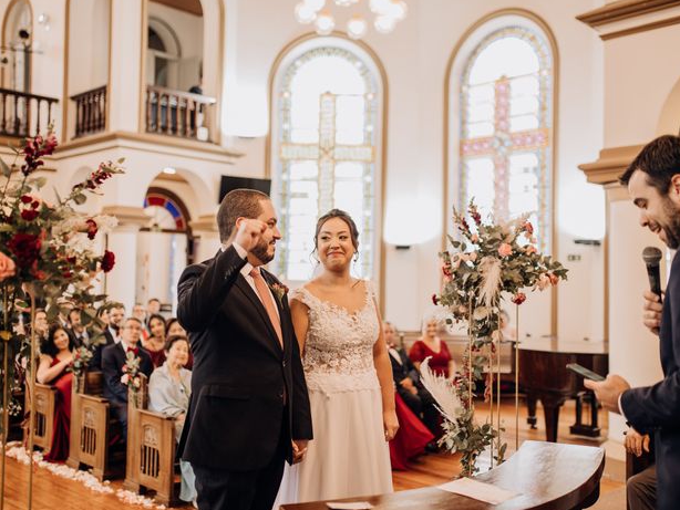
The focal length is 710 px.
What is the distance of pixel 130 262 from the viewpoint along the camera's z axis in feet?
34.4

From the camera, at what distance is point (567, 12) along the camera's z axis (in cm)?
1035

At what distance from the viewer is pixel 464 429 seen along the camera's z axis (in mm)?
3879

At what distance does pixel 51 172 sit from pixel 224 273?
10555 mm

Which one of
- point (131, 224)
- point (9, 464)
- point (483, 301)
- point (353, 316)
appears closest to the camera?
point (353, 316)

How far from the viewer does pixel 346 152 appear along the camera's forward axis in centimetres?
1210

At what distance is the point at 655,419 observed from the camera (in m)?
1.87

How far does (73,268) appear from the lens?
2.05 metres

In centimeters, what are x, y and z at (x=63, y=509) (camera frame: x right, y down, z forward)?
(-188, 174, 483)

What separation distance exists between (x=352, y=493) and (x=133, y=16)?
30.5 ft

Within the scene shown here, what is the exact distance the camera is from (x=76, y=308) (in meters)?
2.06

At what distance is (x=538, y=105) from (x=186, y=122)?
5.51 m

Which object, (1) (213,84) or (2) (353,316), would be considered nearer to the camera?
(2) (353,316)

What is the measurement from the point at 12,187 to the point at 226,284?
2.26 ft

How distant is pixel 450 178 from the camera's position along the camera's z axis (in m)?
11.6

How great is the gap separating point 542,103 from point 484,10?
5.88 ft

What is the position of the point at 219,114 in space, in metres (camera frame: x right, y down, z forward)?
(-1.95, -2.29, 11.50)

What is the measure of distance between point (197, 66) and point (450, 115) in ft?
21.2

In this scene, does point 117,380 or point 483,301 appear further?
point 117,380

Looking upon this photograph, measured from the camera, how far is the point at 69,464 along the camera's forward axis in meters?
6.04

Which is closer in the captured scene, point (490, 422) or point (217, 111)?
point (490, 422)

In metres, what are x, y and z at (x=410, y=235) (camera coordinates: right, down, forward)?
(1.15, -0.33, 11.58)

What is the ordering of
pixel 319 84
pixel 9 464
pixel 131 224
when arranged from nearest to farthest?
pixel 9 464 < pixel 131 224 < pixel 319 84
